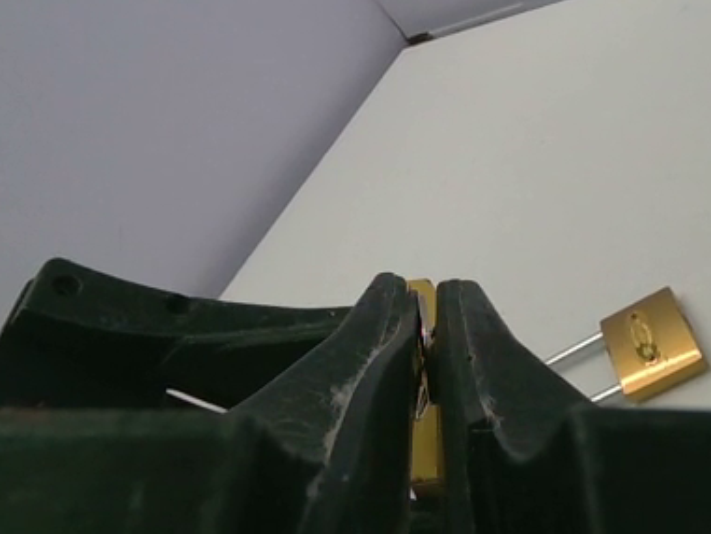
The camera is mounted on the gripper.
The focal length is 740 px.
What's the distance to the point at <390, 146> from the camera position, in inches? About 31.2 in.
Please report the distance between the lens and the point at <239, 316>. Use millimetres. 219 mm from the camera.
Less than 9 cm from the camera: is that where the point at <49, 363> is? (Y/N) N
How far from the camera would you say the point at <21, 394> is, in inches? Maybe 8.3 in.
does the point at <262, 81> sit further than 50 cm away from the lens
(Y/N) Y
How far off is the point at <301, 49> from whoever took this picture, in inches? I'd say 36.1 in.
